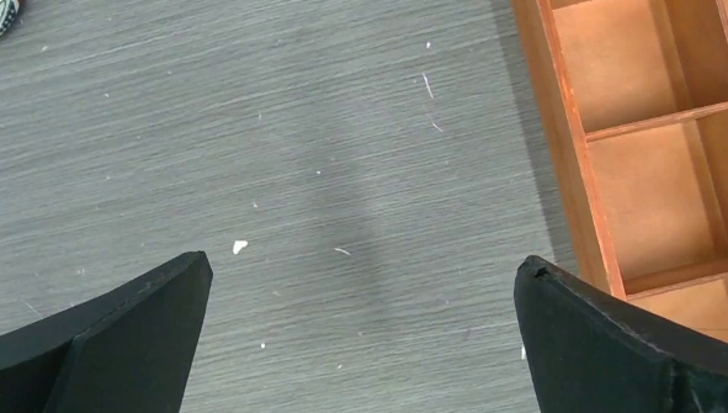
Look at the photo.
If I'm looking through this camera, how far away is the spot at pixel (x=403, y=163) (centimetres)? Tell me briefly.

The spot at pixel (x=403, y=163) lies at roughly 32.7 cm from the camera.

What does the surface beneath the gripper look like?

Grey with a streaked, wood-grain look

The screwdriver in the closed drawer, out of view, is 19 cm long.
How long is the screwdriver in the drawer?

The screwdriver is 19 cm long.

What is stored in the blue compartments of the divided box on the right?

The compartments are brown, not blue, and look empty.

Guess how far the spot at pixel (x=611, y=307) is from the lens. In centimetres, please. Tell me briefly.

The camera sees the spot at pixel (x=611, y=307) at a depth of 10.3 cm.

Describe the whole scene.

Two dark gripper fingers reach in from the lower corners over a grey, streaked surface scattered with small white specks and scraps. On the right is part of an orange-brown box divided into compartments. A small part of a dark object shows in the top left corner.

